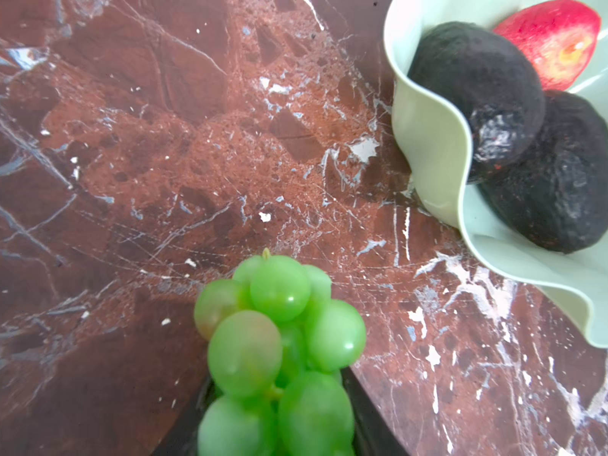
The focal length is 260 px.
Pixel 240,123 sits 13 cm from the camera.
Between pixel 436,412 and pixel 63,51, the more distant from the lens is pixel 436,412.
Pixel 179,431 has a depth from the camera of 6 cm.
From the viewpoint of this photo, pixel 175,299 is 11 cm away.
